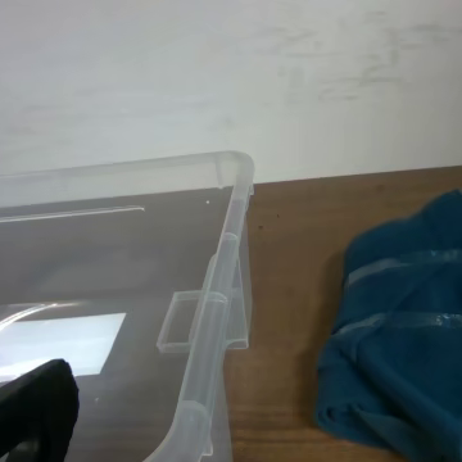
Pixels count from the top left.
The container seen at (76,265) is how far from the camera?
about 390 mm

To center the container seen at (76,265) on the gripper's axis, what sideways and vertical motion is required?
187 mm to the left / 121 mm down

